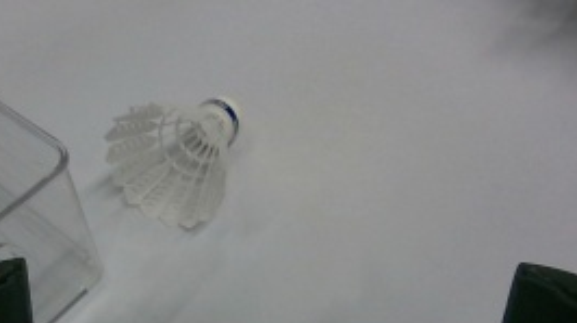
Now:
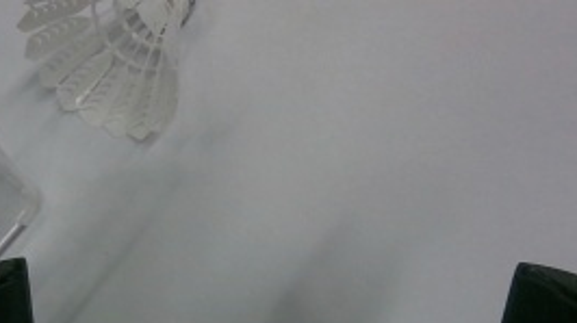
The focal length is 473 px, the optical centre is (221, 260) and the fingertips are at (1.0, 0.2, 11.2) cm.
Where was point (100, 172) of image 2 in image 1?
[154, 252]
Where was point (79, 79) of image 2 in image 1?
[142, 181]
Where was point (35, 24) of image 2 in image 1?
[117, 137]
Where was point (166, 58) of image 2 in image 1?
[214, 168]
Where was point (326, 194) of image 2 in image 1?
[346, 275]
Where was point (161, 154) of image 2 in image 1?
[206, 241]
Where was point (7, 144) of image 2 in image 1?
[89, 218]
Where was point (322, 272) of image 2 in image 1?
out of view
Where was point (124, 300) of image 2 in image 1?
out of view
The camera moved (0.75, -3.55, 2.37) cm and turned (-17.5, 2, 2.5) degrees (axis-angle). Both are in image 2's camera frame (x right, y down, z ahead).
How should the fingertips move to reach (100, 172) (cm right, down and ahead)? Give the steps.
In image 1: (154, 252)
Lens distortion: small
Without the rotation = (154, 252) rotated by (17.5, -2, -2.5) degrees = (129, 105)
Disparity in y = 105 - 172 = -67 px
Pixels from centre = 105 - 260 = -155 px
Depth = (focal length * move down - pixels from centre * move ahead) / disparity = (473 * (-3.55) - (-155) * 2.37) / (-67) = (-1679.15 - (-367.35)) / (-67) = -1311.8 / (-67) = 19.6 cm
Right of the camera = (x - centre x) * depth / focal length = (100 - 221) * 19.6 / 473 = -5.0 cm
Down from the camera = (y - centre y) * depth / focal length = (172 - 260) * 19.6 / 473 = -3.6 cm
From the fingertips = (right, down, depth) - fingertips = (-5.0, -3.6, 19.6) - (1.0, 0.2, 11.2) = (-6.0, -3.8, 8.4) cm
Between the fingers? no
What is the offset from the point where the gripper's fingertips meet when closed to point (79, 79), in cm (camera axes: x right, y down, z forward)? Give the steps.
In image 1: (142, 181)
Lens distortion: small
Without the rotation = (142, 181) rotated by (17.5, -2, -2.5) degrees = (108, 23)
Disparity in y = 23 - 79 = -56 px
Pixels from centre = 23 - 260 = -237 px
Depth = (focal length * move down - pixels from centre * move ahead) / disparity = (473 * (-3.55) - (-237) * 2.37) / (-56) = (-1679.15 - (-561.69)) / (-56) = -1117.46 / (-56) = 20.0 cm
Right of the camera = (x - centre x) * depth / focal length = (79 - 221) * 20.0 / 473 = -6.0 cm
Down from the camera = (y - centre y) * depth / focal length = (79 - 260) * 20.0 / 473 = -7.7 cm
From the fingertips = (right, down, depth) - fingertips = (-6.0, -7.7, 20.0) - (1.0, 0.2, 11.2) = (-7.0, -7.9, 8.8) cm
Between the fingers? no
